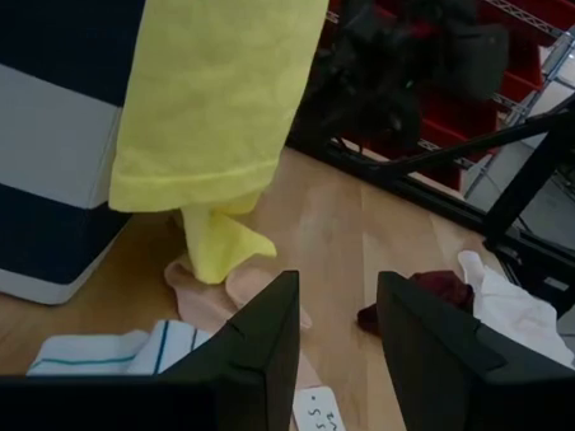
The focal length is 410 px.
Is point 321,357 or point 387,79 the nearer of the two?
point 321,357

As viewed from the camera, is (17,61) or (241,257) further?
(241,257)

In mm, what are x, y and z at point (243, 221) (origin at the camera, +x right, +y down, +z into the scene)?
(-47, 7, 450)

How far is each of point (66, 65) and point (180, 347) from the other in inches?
6.81

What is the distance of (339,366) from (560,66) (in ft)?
7.18

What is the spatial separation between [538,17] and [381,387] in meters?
1.98

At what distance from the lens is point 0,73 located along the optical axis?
18.3 centimetres

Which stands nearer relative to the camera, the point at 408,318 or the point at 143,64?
the point at 408,318

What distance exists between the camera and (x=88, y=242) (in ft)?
0.81

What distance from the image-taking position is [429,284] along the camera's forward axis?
40.8cm

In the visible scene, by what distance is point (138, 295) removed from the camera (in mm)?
310

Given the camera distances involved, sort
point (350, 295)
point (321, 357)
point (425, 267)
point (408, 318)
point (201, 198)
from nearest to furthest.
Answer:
point (408, 318), point (201, 198), point (321, 357), point (350, 295), point (425, 267)

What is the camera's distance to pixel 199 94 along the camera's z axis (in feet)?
0.67

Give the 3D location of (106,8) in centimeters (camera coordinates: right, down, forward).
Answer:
(-7.2, -8.3, 16.7)

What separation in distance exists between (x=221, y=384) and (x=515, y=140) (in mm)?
708

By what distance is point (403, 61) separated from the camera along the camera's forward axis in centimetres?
44.1

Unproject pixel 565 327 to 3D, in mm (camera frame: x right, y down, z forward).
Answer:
(1602, 645, 2283)

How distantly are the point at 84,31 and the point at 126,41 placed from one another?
1.7 centimetres

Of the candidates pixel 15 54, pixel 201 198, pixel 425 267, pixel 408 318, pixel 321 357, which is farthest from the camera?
pixel 425 267

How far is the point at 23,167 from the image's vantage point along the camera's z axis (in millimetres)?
211

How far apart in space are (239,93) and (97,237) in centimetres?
12.8

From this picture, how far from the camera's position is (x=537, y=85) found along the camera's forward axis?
1.79m

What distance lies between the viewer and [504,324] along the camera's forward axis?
1.184 ft
